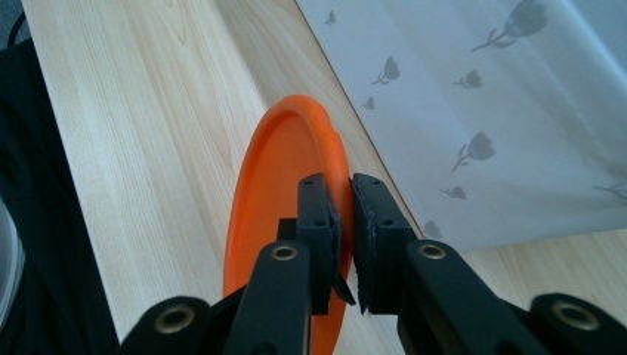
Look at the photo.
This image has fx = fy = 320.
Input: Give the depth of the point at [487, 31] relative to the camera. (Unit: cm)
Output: About 17.6 cm
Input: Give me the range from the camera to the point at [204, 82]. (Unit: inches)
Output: About 12.4 in
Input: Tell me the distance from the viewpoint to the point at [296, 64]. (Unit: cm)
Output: About 34.4 cm
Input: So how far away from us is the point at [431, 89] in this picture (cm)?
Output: About 22.9 cm
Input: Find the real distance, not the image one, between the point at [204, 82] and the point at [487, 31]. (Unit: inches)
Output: About 9.7 in
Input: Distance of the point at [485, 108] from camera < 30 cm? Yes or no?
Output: Yes
